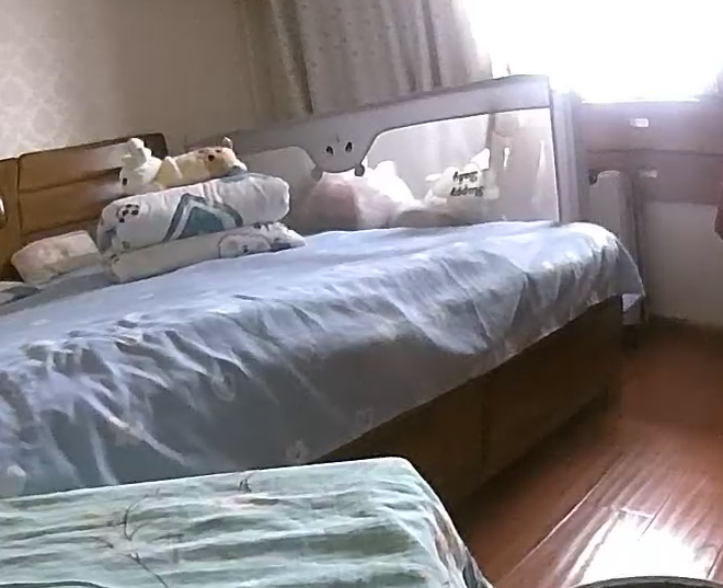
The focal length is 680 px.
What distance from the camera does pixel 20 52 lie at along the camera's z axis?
8.776 ft

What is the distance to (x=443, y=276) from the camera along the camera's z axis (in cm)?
125.8

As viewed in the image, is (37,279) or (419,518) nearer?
(419,518)

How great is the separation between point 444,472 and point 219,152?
4.467 feet

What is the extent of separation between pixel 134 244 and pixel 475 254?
1.081m

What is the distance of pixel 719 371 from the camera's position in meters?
2.135

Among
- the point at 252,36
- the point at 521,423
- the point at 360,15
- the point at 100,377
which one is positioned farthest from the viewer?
the point at 252,36

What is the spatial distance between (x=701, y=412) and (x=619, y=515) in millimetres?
694

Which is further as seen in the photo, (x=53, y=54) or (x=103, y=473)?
(x=53, y=54)

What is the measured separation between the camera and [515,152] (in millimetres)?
2083

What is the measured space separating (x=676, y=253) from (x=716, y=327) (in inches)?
12.96

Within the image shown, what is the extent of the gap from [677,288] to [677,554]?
1.644 meters

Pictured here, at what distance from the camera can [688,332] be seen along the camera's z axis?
8.311ft

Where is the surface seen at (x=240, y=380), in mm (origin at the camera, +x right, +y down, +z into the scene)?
(-151, 107, 834)

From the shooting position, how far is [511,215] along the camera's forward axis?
2.121 meters

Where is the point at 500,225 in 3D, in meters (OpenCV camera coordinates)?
(0.403, -0.215, 1.972)

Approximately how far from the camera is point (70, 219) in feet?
9.114

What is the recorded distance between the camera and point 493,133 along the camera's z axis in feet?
6.954

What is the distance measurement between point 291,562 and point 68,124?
9.739ft

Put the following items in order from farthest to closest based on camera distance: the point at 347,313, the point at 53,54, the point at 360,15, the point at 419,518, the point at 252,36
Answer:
the point at 252,36, the point at 360,15, the point at 53,54, the point at 347,313, the point at 419,518

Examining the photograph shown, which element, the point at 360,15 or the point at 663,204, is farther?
the point at 360,15

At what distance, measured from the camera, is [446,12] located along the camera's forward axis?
9.400 ft

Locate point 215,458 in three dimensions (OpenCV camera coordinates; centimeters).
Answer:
(-17.7, 19.6, 78.8)
